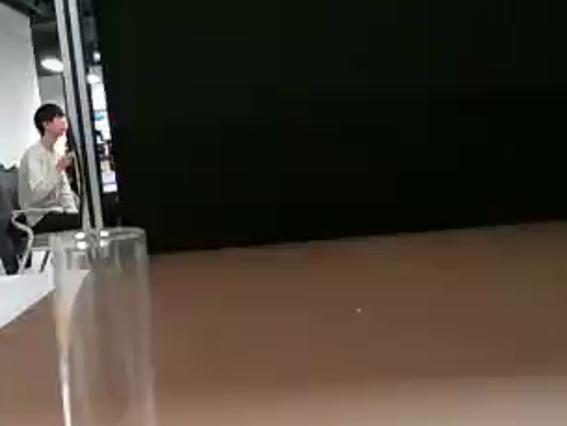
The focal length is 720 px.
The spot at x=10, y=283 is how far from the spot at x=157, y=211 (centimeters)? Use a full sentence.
In the real scene, the spot at x=157, y=211 and the spot at x=10, y=283 are separated by 31.8 centimeters, point to point.

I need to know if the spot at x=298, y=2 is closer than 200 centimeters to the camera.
Yep

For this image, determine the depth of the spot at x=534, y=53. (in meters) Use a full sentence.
Measured from the camera, the spot at x=534, y=53 is 1.312 meters away.

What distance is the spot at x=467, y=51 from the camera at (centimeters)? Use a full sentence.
The camera sees the spot at x=467, y=51 at a depth of 131.3 centimeters.

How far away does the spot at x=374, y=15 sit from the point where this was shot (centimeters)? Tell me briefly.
The depth of the spot at x=374, y=15 is 130.7 centimeters.

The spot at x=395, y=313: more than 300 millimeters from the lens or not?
Yep

